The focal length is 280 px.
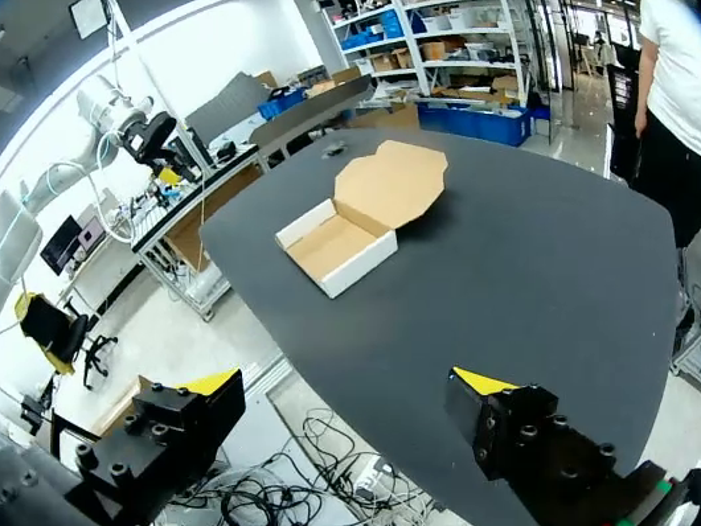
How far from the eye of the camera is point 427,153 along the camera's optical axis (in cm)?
48.1

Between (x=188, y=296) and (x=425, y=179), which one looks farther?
(x=188, y=296)

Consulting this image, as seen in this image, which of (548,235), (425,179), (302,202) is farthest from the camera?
(302,202)

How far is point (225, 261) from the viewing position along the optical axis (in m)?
0.633

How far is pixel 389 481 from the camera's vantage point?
29.37 inches

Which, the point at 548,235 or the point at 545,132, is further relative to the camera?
the point at 545,132

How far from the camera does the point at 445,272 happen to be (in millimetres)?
397

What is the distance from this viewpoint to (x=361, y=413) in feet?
0.962

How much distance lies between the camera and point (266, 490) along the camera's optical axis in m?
0.738

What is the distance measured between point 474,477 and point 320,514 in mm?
825

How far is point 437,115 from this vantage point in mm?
2432

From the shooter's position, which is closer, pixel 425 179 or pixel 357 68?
pixel 425 179

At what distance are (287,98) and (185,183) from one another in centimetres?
122.0

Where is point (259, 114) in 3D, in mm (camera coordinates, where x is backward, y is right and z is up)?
(-2524, -941, 1576)

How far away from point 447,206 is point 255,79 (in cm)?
337.3

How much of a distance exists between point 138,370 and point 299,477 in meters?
1.739

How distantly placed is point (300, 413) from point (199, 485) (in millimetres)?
584

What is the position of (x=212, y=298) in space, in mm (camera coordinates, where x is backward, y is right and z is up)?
(-1672, -913, -223)

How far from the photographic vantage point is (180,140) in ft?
4.068

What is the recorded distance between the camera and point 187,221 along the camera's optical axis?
1.542m

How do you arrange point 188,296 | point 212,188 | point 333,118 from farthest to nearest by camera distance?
point 333,118
point 188,296
point 212,188

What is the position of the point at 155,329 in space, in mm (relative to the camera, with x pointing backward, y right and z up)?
(-1894, -1658, -544)

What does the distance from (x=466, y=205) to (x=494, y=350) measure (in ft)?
0.964
